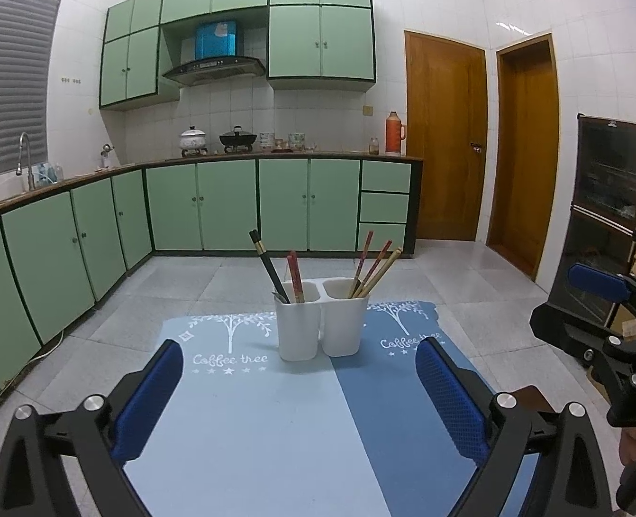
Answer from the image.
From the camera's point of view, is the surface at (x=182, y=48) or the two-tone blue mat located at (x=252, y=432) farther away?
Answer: surface at (x=182, y=48)
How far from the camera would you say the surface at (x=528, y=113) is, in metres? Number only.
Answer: 1.90
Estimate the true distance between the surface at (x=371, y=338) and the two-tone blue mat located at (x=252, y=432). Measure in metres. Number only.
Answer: 0.29
